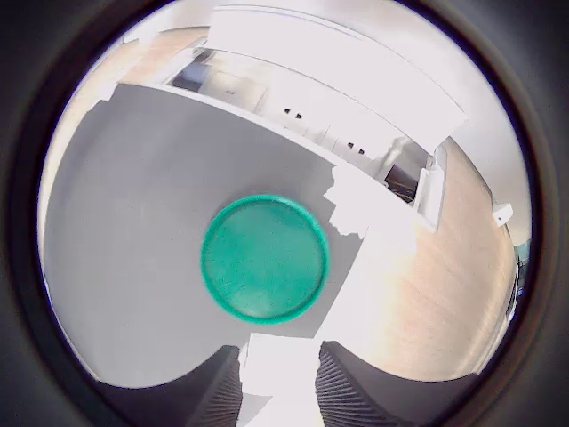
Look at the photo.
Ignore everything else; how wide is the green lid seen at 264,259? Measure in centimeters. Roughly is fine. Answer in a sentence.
Side to side, the width of the green lid seen at 264,259 is about 9 centimeters.
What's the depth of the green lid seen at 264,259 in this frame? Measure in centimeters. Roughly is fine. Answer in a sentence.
The estimated depth of the green lid seen at 264,259 from the camera is 17 centimeters.
